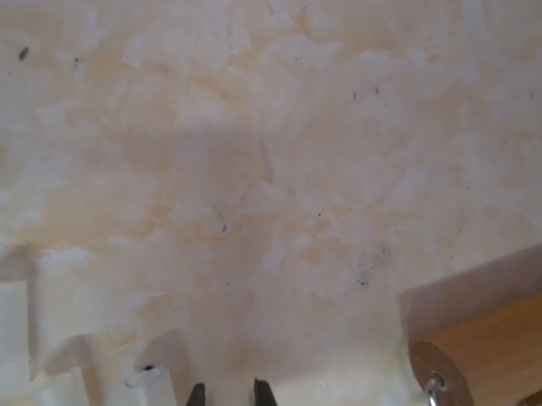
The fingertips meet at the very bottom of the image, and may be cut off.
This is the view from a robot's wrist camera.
Distance of the wooden roller located at (x=525, y=331) from the gripper fingertips in mm? Answer: 113
